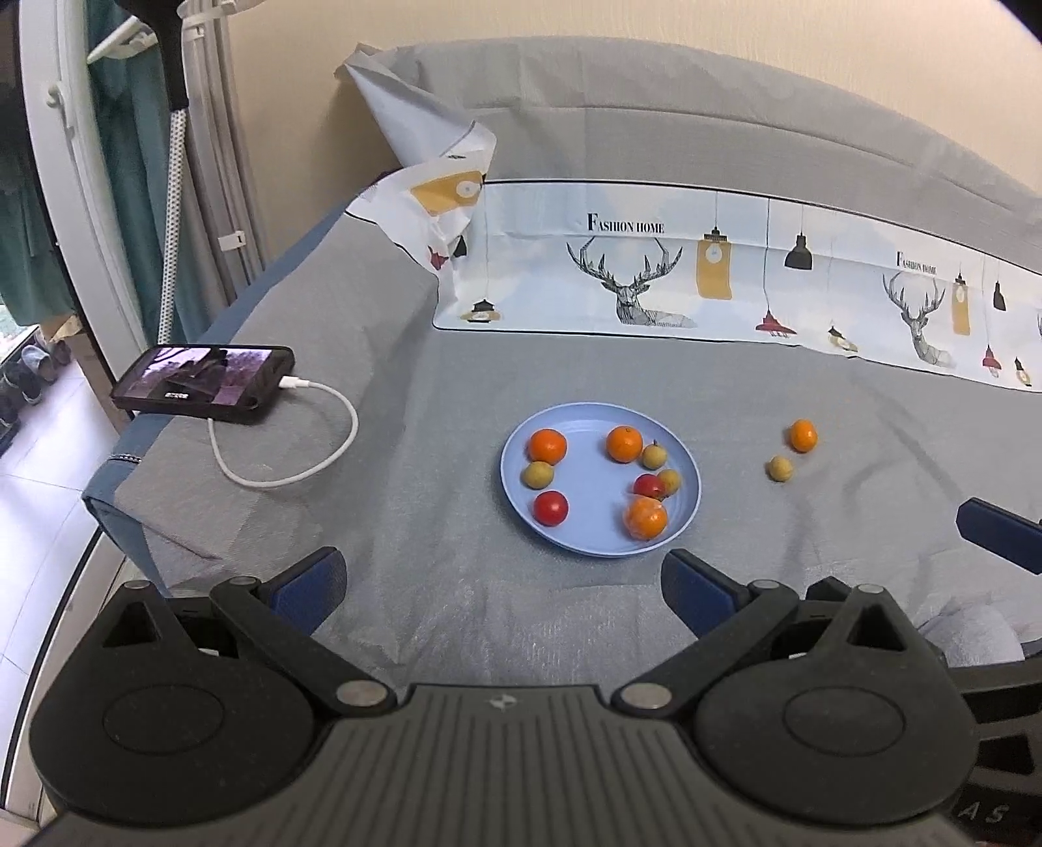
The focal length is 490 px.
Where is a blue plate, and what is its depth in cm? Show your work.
Location: (594, 483)
Edges: (501, 455), (698, 504)
Size in the image = √((698 − 501)² + (504 − 455)²) = 203 px
Actual size ≈ 19.9 cm
Distance from the camera = focal length × actual size ÷ size in the image = 490 × 19.9 ÷ 203 = 48.0 cm
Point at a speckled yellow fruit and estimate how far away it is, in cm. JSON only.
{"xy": [779, 468], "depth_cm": 47.1}
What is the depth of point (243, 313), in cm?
41.0
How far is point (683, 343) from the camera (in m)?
0.666
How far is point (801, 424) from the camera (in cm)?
50.6
